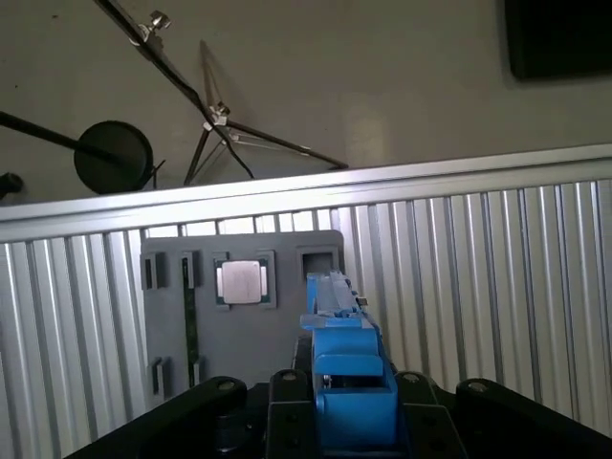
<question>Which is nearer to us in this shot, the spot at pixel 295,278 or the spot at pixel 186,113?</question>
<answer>The spot at pixel 295,278</answer>
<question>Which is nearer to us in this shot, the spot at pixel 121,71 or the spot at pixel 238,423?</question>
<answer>The spot at pixel 238,423</answer>
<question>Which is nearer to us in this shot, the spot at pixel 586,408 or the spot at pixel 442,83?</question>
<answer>The spot at pixel 586,408</answer>
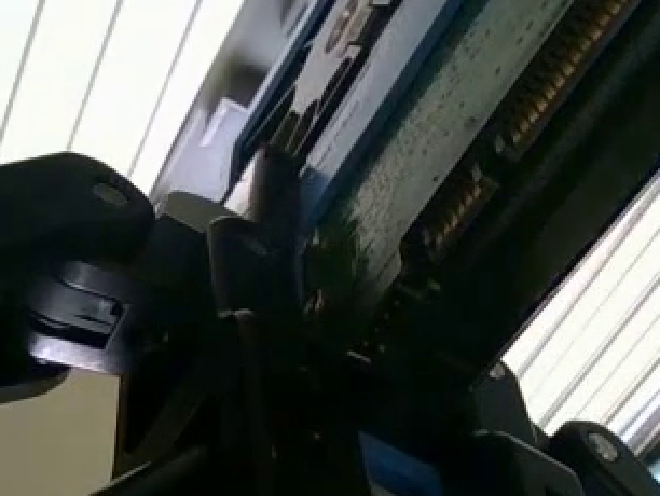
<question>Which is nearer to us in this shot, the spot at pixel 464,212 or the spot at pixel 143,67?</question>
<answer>The spot at pixel 464,212</answer>
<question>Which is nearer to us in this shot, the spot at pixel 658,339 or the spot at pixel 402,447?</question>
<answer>The spot at pixel 402,447</answer>
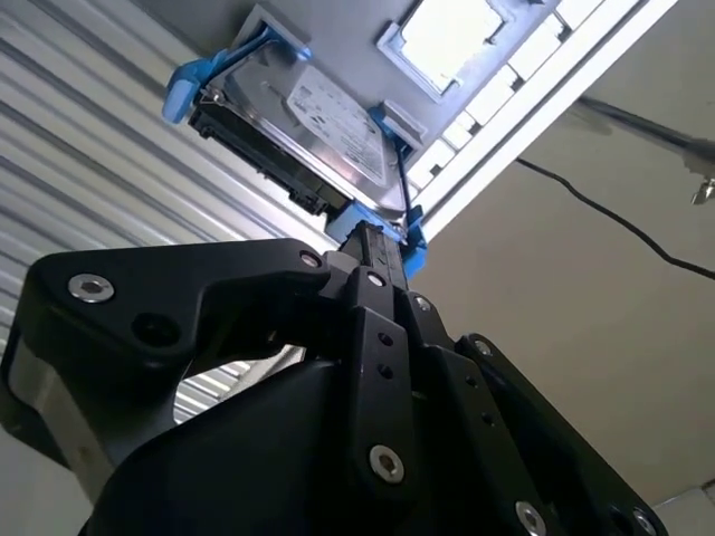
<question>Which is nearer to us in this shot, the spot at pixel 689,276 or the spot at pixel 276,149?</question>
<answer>The spot at pixel 276,149</answer>
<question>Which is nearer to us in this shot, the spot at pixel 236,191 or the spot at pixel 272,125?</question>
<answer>The spot at pixel 272,125</answer>
